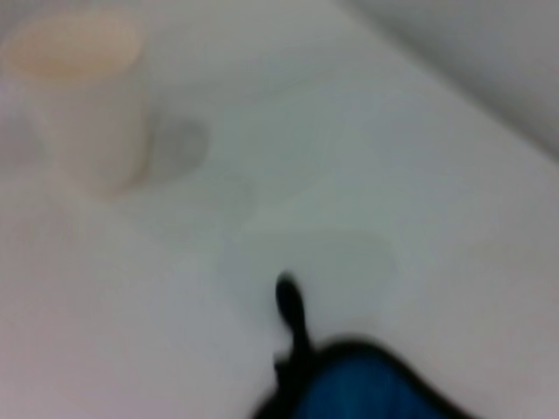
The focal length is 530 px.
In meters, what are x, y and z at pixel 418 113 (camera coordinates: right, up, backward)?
(0.090, 0.066, -0.357)

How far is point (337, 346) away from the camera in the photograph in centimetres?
24.8

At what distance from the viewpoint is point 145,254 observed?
0.28 meters

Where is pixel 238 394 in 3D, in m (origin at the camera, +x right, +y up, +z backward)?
(-0.021, -0.083, -0.238)

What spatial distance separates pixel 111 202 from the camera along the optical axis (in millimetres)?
307

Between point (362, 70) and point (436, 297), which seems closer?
point (436, 297)

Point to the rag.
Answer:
[376, 388]

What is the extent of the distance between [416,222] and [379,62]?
0.15 meters

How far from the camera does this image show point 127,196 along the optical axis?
1.015 feet

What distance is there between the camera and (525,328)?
0.26m

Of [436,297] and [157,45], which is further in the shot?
[157,45]

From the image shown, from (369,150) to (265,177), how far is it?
0.225 ft

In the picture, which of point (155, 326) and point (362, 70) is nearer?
point (155, 326)

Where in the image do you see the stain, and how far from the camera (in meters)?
(306, 263), 0.280 meters

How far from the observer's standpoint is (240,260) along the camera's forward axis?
28.2 centimetres

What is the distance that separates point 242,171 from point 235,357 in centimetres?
11.8

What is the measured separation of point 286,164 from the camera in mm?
326

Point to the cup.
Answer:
[79,97]

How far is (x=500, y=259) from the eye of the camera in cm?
28.0

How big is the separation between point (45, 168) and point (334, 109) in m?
0.19
